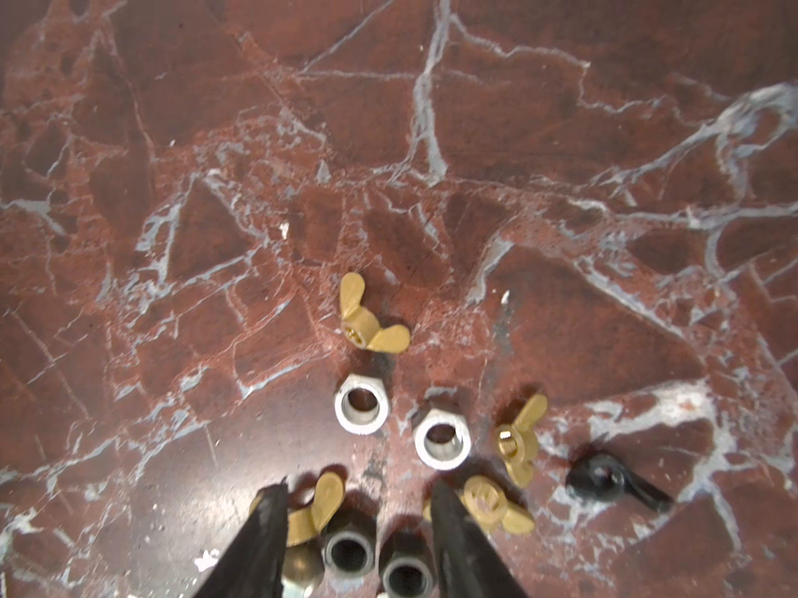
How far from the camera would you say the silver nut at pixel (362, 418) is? approx. 15.5 cm
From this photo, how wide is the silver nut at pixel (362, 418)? approx. 2.4 cm
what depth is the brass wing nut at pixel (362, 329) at approx. 14.3 cm
